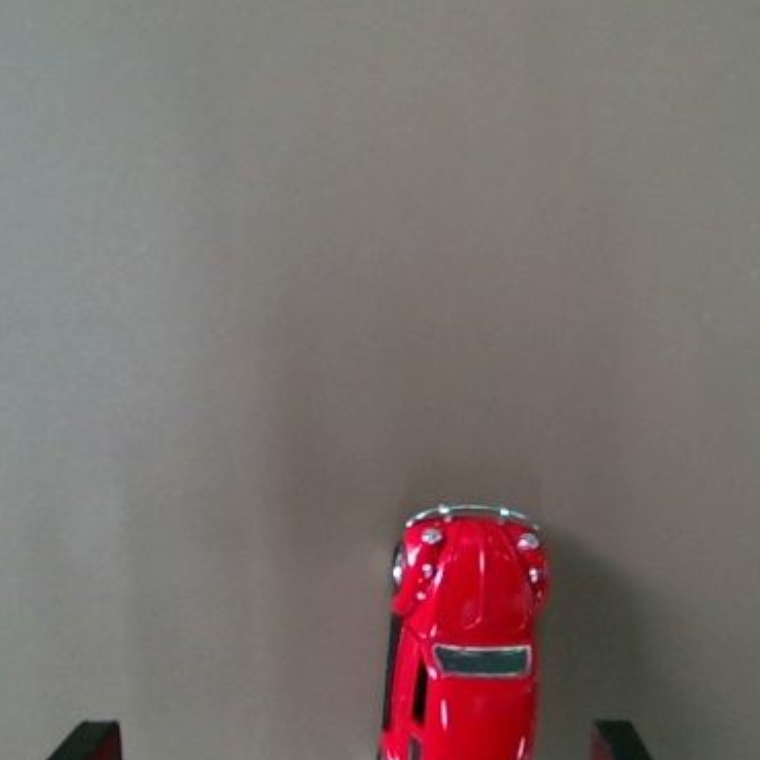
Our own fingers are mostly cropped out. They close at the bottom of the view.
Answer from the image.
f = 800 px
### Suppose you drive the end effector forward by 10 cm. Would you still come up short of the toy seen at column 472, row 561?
no

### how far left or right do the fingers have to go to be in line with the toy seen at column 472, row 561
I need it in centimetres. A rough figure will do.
right by 3 cm

